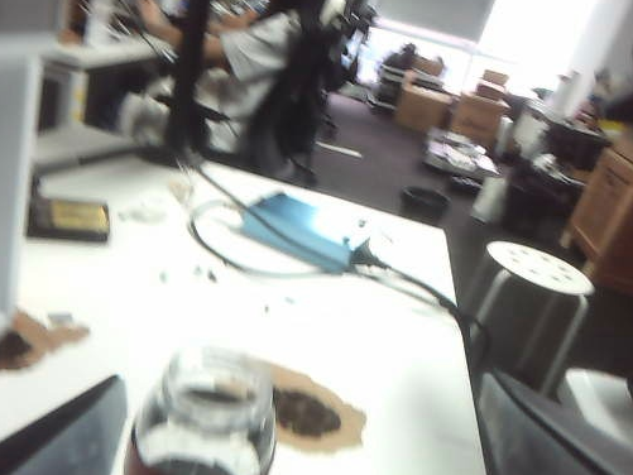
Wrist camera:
For this image, determine the depth of the spot seen at (196, 455). In mm, please. No need to be exact. about 228 millimetres
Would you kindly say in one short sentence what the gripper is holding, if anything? The gripper does not appear to be holding anything.
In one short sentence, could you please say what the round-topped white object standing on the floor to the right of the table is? It is a white stool.
Who's farther from the camera here, pixel (615, 452) or pixel (54, 183)? pixel (54, 183)
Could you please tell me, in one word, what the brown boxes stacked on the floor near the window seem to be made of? Cardboard
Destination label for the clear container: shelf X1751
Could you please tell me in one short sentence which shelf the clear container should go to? The clear container should go to shelf X1751.
Tell me the distance from the viewpoint to pixel (360, 326). In mm, please. No need to be exact. about 565 millimetres
